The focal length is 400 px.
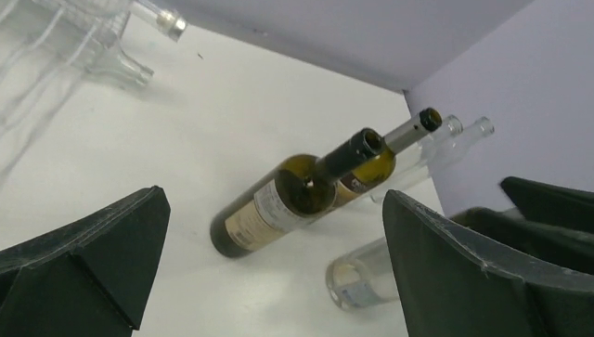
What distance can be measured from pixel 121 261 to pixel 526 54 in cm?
96.5

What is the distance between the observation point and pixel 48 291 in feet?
0.25

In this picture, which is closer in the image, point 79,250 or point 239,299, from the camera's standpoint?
point 79,250

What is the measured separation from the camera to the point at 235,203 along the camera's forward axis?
20.43 inches

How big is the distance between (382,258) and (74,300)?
20.63 inches

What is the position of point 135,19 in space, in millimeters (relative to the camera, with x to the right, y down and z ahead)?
(-268, -249, 651)

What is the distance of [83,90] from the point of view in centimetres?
54.5

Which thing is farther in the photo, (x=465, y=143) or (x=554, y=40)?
(x=554, y=40)

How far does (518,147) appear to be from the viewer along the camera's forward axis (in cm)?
85.2

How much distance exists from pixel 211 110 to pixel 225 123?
0.03 meters

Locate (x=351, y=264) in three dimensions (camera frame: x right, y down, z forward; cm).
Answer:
(8.1, 14.4, 61.6)

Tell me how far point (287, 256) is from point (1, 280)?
57.0cm

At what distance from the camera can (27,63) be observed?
0.51 meters

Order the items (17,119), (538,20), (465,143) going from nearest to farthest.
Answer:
1. (17,119)
2. (465,143)
3. (538,20)

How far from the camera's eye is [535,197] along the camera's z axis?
32.9 cm

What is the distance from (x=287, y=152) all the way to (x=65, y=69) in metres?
0.37

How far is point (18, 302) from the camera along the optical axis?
6.8 cm

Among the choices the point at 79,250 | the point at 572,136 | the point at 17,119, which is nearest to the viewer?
the point at 79,250

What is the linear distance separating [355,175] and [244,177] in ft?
0.64

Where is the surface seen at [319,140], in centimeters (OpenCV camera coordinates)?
(4.3, -5.4, 78.0)

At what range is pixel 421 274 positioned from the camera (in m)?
0.11

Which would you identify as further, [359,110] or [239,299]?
[359,110]

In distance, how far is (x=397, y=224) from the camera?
13.1 cm
